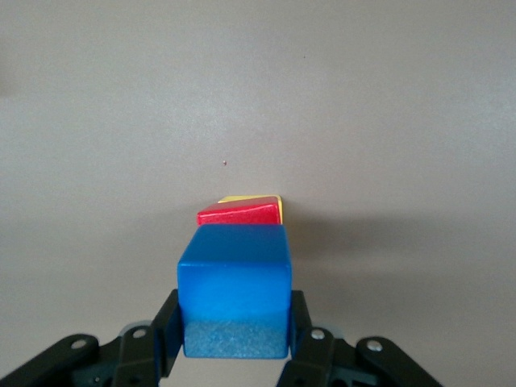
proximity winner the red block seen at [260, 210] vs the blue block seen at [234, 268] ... The blue block
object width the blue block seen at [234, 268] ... 0.05 m
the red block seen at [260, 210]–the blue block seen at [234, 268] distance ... 0.07 m
